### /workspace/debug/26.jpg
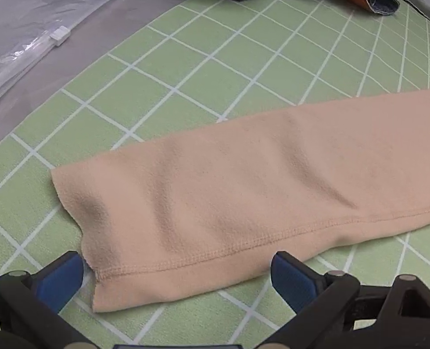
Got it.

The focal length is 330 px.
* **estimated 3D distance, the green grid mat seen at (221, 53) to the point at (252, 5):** 0.093 m
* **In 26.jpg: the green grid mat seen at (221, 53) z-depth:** 0.248 m
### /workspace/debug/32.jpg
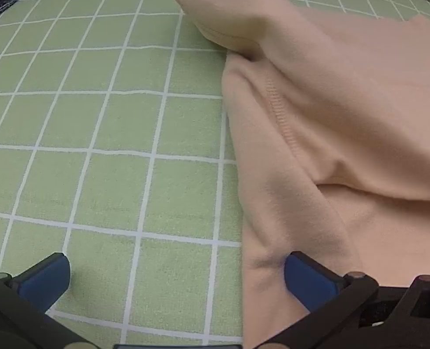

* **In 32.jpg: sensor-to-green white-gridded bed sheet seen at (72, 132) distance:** 0.191 m
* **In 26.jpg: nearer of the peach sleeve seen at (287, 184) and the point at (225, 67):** the peach sleeve seen at (287, 184)
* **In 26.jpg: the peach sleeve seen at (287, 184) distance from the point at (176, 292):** 0.094 m
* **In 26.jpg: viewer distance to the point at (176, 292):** 0.152 m
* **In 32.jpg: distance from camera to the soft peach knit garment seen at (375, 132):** 0.148 m
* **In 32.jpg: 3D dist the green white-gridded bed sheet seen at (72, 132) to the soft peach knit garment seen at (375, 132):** 0.175 m
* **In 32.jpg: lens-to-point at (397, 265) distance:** 0.156 m
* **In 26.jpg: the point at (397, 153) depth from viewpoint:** 0.235 m
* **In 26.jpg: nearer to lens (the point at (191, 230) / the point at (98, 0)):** the point at (191, 230)
